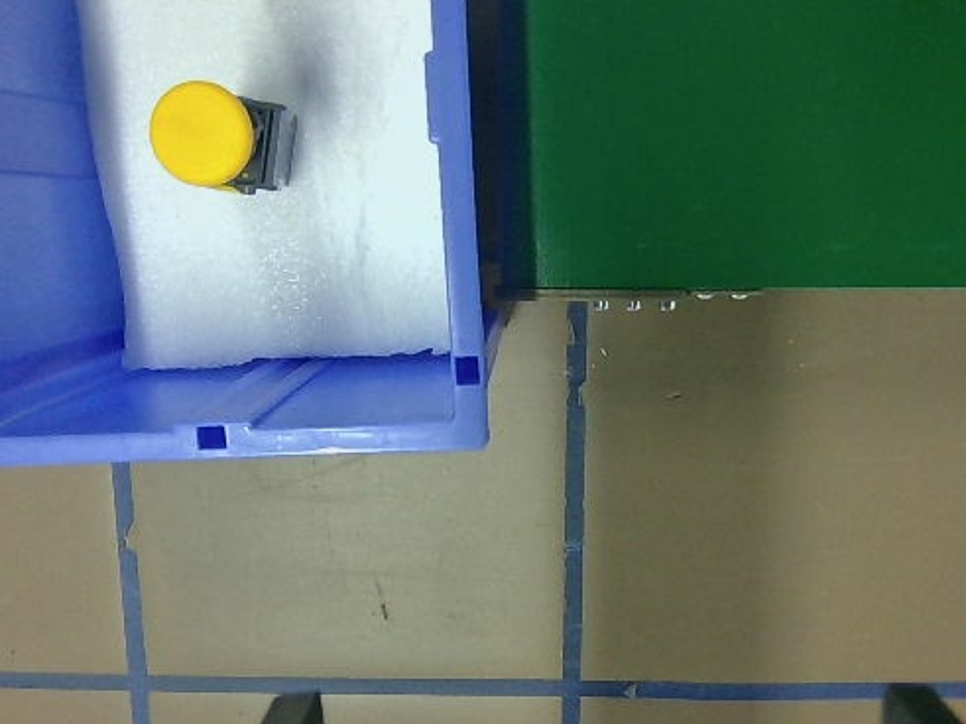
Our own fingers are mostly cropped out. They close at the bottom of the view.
### Which is closest to the pincers, the blue bin at (10,227) or the yellow cap at (201,124)? Use a full sentence.
In the comparison of the blue bin at (10,227) and the yellow cap at (201,124), the gripper's nearest is the yellow cap.

